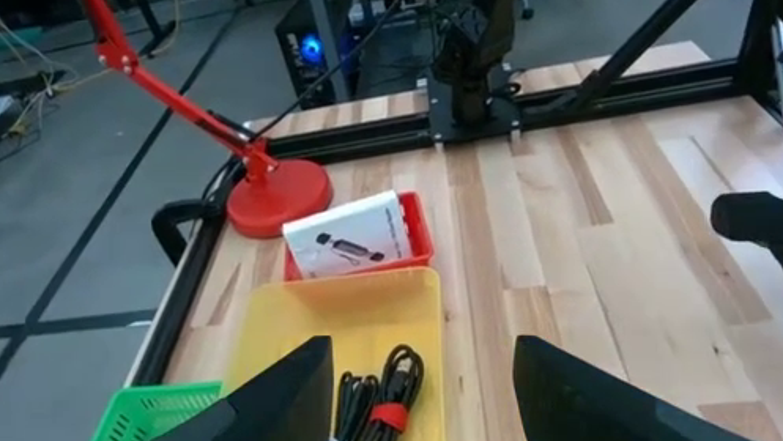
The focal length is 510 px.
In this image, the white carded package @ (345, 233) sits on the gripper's left.
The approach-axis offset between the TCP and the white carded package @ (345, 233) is 16 inches.
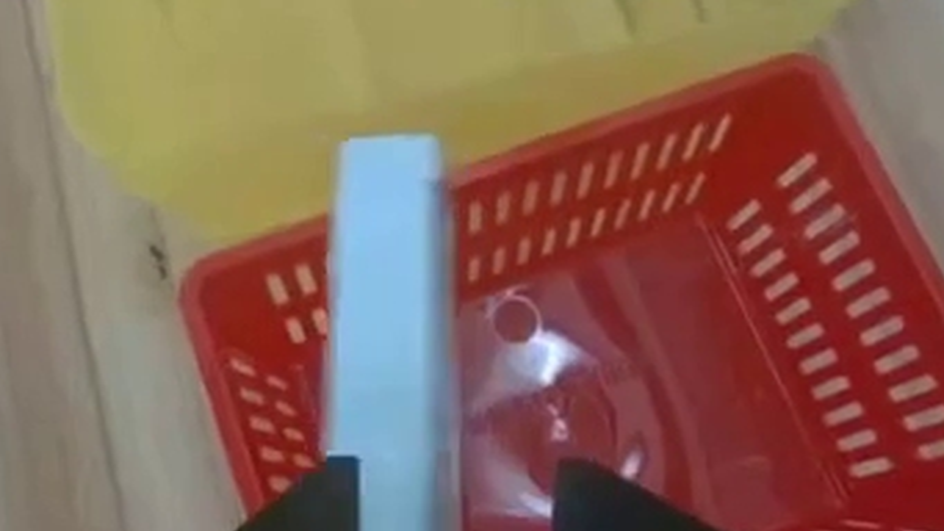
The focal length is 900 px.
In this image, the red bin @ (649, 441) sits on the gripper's right.
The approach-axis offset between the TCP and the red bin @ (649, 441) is 4 inches.
